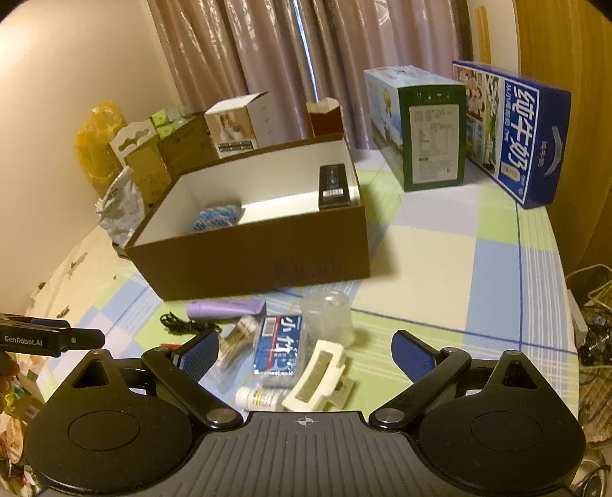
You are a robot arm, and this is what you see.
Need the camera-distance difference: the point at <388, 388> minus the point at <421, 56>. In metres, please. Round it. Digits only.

-0.73

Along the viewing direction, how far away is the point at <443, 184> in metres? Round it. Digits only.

0.48

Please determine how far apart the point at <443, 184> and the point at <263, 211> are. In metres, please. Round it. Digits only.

0.36

